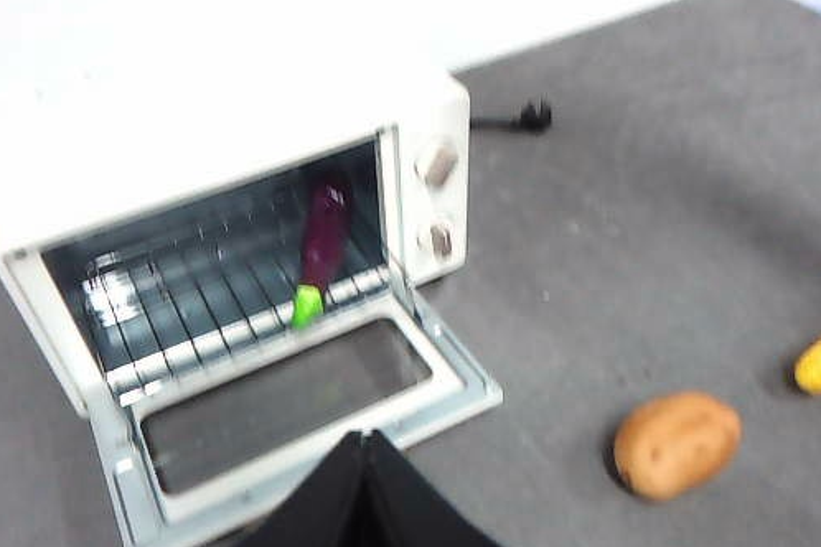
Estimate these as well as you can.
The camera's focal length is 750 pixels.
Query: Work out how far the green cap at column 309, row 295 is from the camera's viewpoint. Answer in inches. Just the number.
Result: 22.6
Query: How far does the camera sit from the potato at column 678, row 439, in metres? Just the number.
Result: 0.516
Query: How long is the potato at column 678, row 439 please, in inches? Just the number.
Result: 3.7
